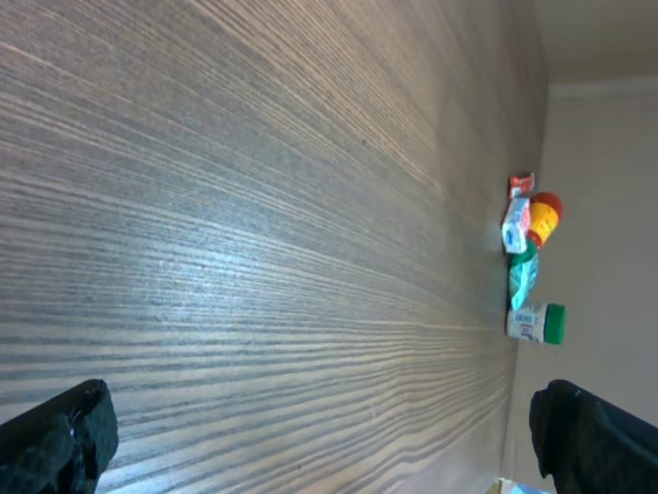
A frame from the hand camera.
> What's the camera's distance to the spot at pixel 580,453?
8.3 centimetres
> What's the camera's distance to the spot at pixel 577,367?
81.9 centimetres
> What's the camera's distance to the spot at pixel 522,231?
65.3 centimetres
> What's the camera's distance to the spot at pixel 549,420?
9.5 centimetres
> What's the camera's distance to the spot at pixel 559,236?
86.6 centimetres
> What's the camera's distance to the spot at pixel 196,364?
18.8 centimetres
